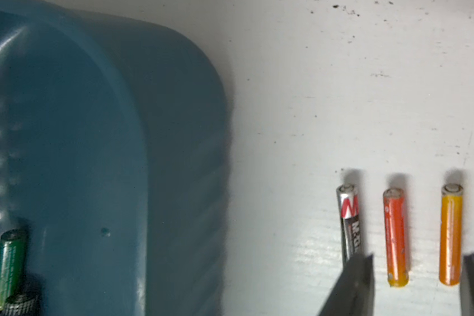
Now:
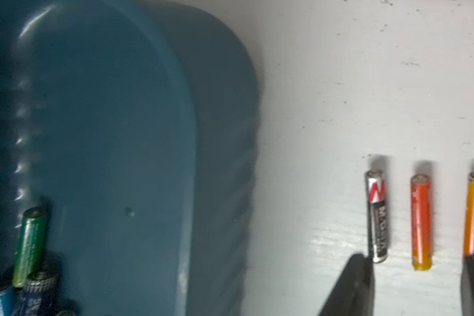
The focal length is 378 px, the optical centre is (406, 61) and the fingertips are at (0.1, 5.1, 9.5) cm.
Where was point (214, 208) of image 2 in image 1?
[181, 226]
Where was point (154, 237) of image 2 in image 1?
[126, 256]
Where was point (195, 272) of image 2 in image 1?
[155, 288]
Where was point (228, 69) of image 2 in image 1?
[188, 87]
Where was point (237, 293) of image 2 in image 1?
[213, 312]
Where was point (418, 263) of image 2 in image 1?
[394, 279]
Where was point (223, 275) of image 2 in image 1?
[195, 293]
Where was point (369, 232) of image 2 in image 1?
[343, 249]
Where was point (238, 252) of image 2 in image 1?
[212, 270]
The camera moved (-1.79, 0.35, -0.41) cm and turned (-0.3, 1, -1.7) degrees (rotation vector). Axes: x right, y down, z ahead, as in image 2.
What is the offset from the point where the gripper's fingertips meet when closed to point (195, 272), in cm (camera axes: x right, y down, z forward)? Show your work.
Same point in image 1: (155, 288)
Lens distortion: small
Corrected for the turn = (155, 288) rotated by (0.3, -1, 1.7) degrees = (139, 280)
Shift in x = 139 - 195 = -56 px
Pixels from centre = 139 - 406 = -267 px
Depth = (focal length × move right - pixels from centre × move ahead) / shift = (378 × (-1.79) - (-267) × (-0.41)) / (-56) = (-676.62 - 109.47) / (-56) = -786.09 / (-56) = 14.0 cm
Right of the camera ≈ -7.9 cm
Down from the camera ≈ 7.3 cm
From the fingertips = (right, down, depth) - fingertips = (-7.9, 7.3, 14.0) - (0.1, 5.1, 9.5) = (-8.0, 2.2, 4.5) cm
Is that point where the fingertips would close? no
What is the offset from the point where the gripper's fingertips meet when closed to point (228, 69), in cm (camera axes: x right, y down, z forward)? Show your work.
Same point in image 1: (188, 87)
Lens distortion: small
Corrected for the turn = (188, 87) rotated by (0.3, -1, 1.7) degrees = (179, 79)
Shift in x = 179 - 228 = -49 px
Pixels from centre = 179 - 406 = -227 px
Depth = (focal length × move right - pixels from centre × move ahead) / shift = (378 × (-1.79) - (-227) × (-0.41)) / (-49) = (-676.62 - 93.07) / (-49) = -769.69 / (-49) = 15.7 cm
Right of the camera = (x - centre x) × depth / focal length = (228 - 406) × 15.7 / 378 = -7.4 cm
Down from the camera = (y - centre y) × depth / focal length = (69 - 61) × 15.7 / 378 = 0.3 cm
From the fingertips = (right, down, depth) - fingertips = (-7.4, 0.3, 15.7) - (0.1, 5.1, 9.5) = (-7.5, -4.8, 6.2) cm
Is that point where the fingertips would close? no
